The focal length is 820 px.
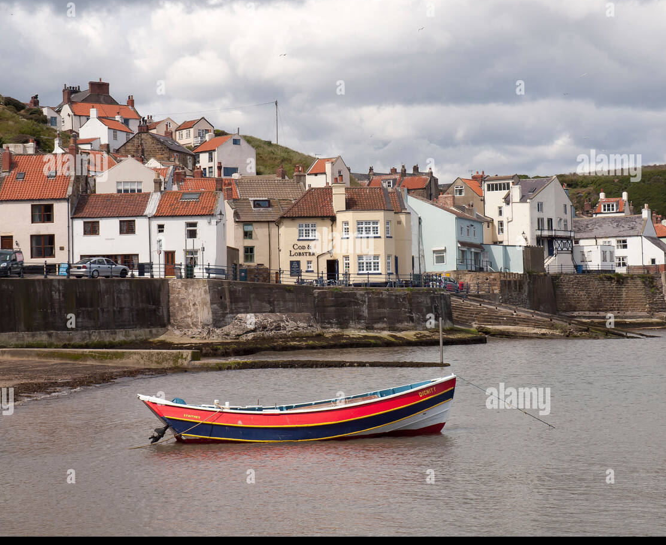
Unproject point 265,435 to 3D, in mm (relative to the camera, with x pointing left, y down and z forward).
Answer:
(1793, 4337, 21742)

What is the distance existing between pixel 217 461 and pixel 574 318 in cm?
5931

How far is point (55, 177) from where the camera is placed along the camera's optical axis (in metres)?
60.8

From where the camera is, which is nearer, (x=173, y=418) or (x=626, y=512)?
(x=626, y=512)

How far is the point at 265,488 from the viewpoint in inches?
708

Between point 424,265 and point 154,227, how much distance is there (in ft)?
95.2

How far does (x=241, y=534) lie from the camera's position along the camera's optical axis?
14873 millimetres

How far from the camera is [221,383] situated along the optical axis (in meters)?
34.4

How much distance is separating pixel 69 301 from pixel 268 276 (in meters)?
21.6

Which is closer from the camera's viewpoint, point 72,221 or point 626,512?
point 626,512

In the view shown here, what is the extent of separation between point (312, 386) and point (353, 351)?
17667 millimetres

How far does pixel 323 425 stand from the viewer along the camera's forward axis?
21741 mm

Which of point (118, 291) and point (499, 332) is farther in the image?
point (499, 332)

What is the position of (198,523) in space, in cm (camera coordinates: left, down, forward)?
(254, 475, 1547)

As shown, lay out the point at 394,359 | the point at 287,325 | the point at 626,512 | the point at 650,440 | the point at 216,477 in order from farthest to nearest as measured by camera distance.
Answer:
the point at 287,325 → the point at 394,359 → the point at 650,440 → the point at 216,477 → the point at 626,512

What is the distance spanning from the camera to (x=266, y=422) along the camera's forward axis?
2141 centimetres

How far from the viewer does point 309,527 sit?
50.0 feet

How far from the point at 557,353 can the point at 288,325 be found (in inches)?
683

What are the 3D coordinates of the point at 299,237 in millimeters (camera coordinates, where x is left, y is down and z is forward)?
(2853, -2983, 70093)

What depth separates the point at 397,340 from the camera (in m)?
54.8

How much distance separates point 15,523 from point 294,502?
17.6ft

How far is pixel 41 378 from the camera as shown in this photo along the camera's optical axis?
106 feet

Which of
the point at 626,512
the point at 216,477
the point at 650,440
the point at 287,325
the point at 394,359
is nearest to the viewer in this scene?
the point at 626,512
